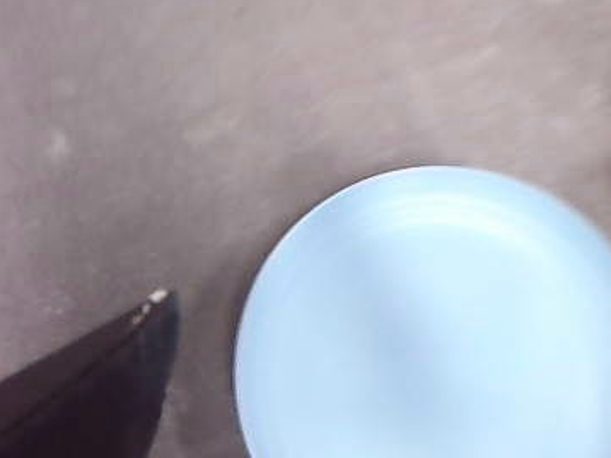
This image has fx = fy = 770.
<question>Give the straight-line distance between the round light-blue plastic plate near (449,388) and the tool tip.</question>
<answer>25.2 cm</answer>
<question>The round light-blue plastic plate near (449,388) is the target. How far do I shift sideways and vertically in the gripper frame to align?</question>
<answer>right: 1.5 cm, down: 16.1 cm</answer>
